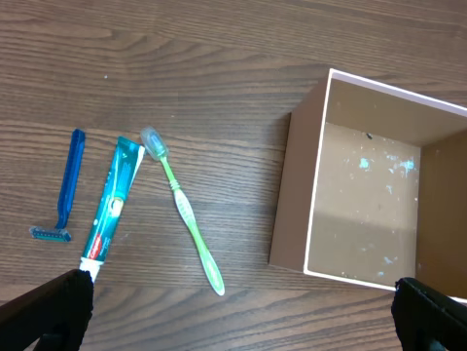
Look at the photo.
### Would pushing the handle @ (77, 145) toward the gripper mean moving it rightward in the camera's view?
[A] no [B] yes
B

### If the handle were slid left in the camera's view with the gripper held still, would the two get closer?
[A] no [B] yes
A

